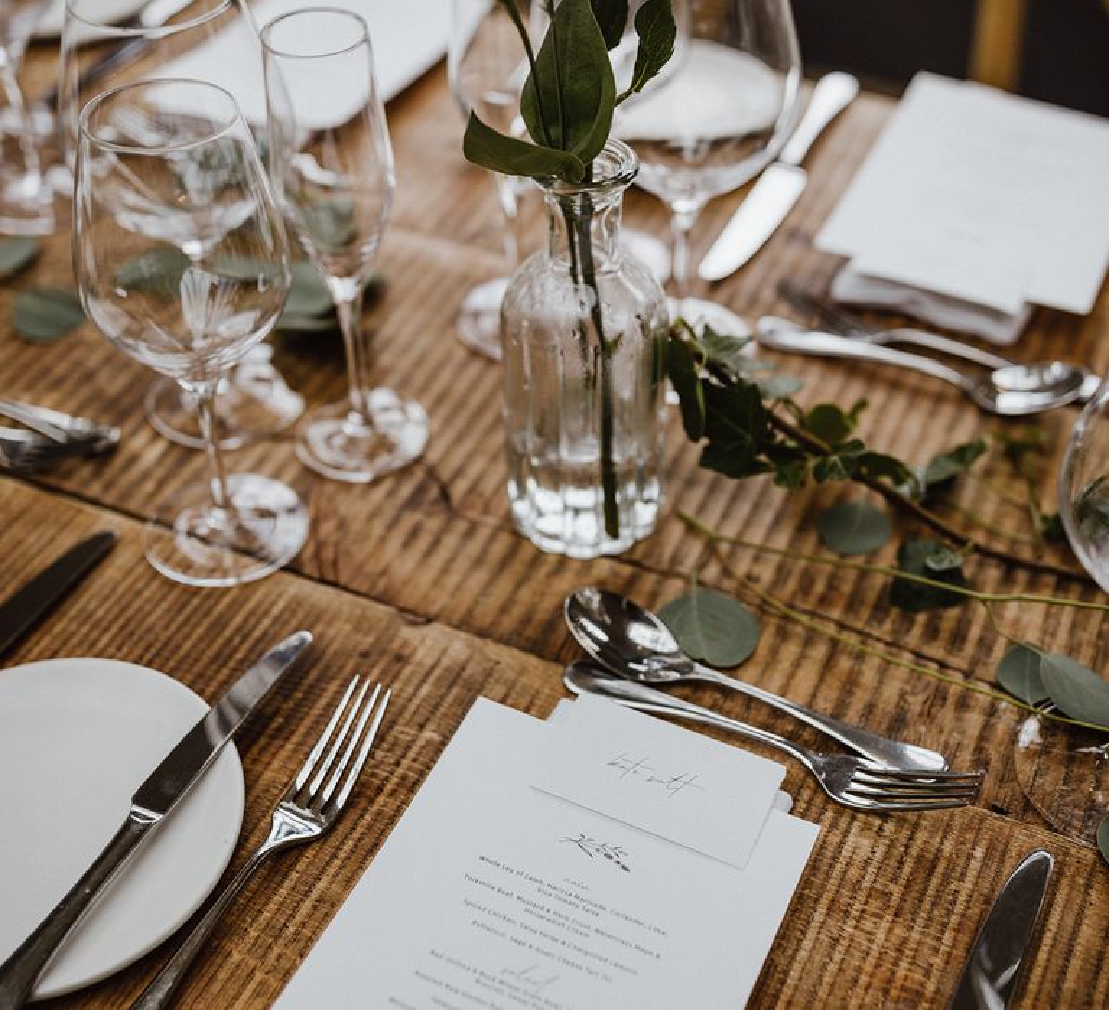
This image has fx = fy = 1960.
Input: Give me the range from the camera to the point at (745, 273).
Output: about 95.8 centimetres
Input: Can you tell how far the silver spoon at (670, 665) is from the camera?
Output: about 73.7 centimetres
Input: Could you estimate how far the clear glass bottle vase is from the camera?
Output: about 74.9 centimetres
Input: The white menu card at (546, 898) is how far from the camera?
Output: about 65.4 centimetres
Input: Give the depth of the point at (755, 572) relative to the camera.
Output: about 78.9 centimetres
